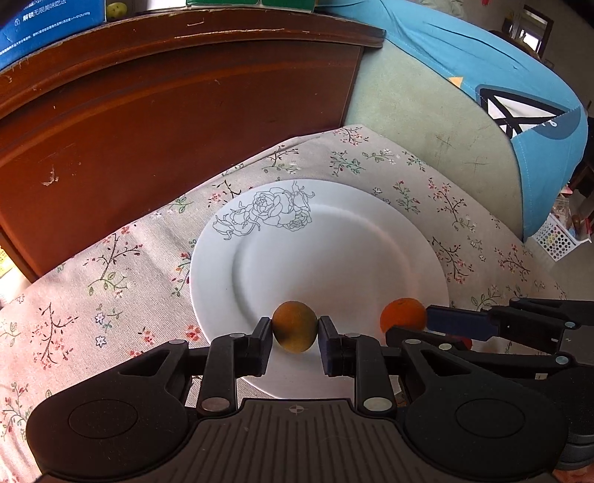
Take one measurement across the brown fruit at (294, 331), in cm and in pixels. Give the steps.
True size ~ 2.8 cm
Edges: (294, 301), (294, 352)
Size in the image = 352 - 301 = 51 px
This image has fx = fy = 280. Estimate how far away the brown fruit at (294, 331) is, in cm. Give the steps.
Depth = focal length * true size / size in the image = 280 * 2.8 / 51 = 15.4 cm
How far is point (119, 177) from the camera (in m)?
0.192
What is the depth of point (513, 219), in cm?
27.7
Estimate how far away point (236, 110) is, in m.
0.238
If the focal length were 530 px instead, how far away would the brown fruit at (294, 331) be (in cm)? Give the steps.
Depth = focal length * true size / size in the image = 530 * 2.8 / 51 = 29.1 cm
